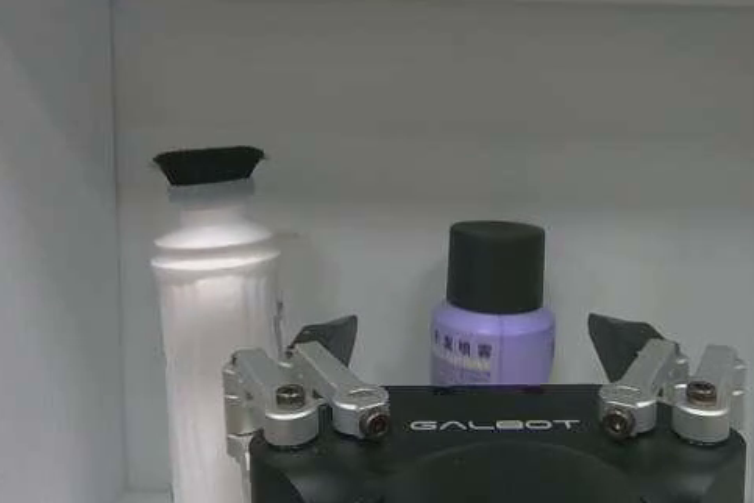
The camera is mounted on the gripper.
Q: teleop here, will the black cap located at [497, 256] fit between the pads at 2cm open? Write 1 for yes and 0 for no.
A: 0
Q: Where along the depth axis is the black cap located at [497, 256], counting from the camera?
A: Approx. 20.4cm
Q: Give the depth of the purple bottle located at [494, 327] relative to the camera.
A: Approx. 20.3cm
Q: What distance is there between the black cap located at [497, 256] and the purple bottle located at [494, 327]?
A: Approx. 2.3cm
